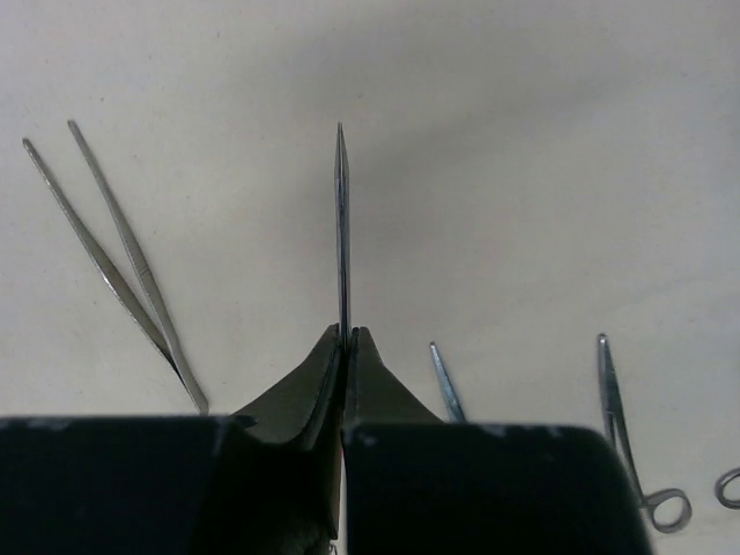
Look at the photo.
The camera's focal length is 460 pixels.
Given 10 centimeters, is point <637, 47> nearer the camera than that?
No.
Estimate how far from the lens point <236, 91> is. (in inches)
The camera is 6.8 inches from point <236, 91>.
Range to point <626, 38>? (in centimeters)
Roughly 16.8 centimeters from the viewpoint.
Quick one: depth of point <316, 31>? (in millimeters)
I'd estimate 166 millimeters.
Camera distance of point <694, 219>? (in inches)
7.6 inches or so.
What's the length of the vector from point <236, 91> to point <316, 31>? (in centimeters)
Roughly 3.7 centimeters in a straight line.
